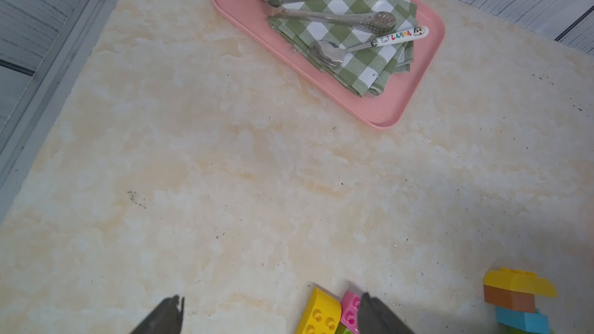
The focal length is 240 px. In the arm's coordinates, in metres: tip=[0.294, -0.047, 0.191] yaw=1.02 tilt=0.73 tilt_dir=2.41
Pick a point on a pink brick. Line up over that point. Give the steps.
Pink brick: pixel (350, 300)
Spot straight below the gripper: (238, 258)
Offset right in the image: about 0.122 m
Offset up in the image: about -0.040 m
Image right, in the arm's axes = (cos(yaw), sin(yaw)) = (cos(1.02), sin(1.02)) = (0.523, 0.852)
Image up, in the arm's axes = (-sin(yaw), cos(yaw)) = (-0.852, 0.523)
Move = offset right * image right + offset up * image up = 0.122 * (0.523, 0.852) + (-0.040) * (-0.852, 0.523) = (0.098, 0.083) m
Goal = tip + move = (0.294, -0.047) + (0.098, 0.083) = (0.392, 0.036) m
Distance to move = sqrt(0.098^2 + 0.083^2) = 0.128 m
Lined up to begin with (within 0.02 m)? 0.128 >= 0.02, so no
